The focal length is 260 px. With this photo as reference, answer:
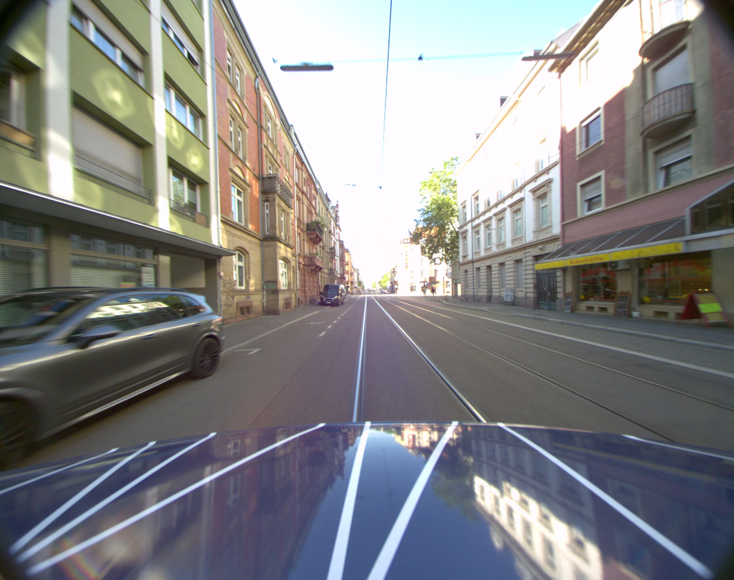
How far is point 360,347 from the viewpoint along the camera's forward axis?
7649 mm

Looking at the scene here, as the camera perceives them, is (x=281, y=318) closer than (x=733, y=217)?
No

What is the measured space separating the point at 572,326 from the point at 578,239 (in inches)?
233

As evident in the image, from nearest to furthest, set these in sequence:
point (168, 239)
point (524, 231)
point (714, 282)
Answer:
point (168, 239), point (714, 282), point (524, 231)

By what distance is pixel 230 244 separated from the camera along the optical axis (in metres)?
13.1

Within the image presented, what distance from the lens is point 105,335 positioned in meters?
3.67

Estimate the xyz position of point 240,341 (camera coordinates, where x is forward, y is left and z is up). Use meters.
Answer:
(9.18, 4.55, -1.73)

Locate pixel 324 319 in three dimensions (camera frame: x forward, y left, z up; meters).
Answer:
(15.96, 2.72, -1.61)

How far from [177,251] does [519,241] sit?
20.3 meters

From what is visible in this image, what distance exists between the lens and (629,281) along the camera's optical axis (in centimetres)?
1090

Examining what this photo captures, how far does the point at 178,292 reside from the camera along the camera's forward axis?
1171cm

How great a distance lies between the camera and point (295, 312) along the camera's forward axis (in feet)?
65.4

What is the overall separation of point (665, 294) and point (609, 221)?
3.98 metres

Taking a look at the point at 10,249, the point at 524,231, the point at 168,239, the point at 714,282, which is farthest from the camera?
the point at 524,231

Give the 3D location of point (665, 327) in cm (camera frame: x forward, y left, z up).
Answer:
(890, -1027, -118)

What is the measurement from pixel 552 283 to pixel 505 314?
449 centimetres

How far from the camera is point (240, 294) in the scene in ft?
45.3

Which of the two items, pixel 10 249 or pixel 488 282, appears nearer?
pixel 10 249

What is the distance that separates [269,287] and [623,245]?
17982 millimetres

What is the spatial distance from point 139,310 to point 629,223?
16242 millimetres

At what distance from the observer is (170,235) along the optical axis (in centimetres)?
901

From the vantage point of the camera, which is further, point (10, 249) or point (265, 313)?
point (265, 313)

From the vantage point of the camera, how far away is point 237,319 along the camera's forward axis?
13332 mm
